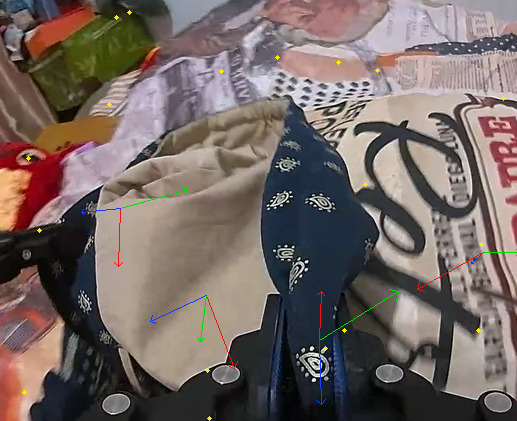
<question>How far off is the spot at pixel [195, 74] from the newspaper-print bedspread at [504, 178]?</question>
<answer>418 millimetres</answer>
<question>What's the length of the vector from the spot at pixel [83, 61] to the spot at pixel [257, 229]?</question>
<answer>1440 millimetres</answer>
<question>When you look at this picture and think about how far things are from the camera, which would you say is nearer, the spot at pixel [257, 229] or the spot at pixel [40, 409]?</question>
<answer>the spot at pixel [257, 229]</answer>
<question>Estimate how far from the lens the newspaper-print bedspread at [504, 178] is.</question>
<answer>217 millimetres</answer>
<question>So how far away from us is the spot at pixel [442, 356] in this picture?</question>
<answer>165 millimetres</answer>
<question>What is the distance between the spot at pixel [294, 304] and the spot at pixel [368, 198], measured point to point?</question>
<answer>154 millimetres</answer>
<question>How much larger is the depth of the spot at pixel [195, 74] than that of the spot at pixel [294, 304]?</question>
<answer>383 millimetres</answer>
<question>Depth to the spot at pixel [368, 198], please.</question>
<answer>237 millimetres</answer>
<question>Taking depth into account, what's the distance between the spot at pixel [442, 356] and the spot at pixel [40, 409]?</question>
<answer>318 millimetres</answer>
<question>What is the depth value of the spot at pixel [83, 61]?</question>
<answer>1248 millimetres</answer>
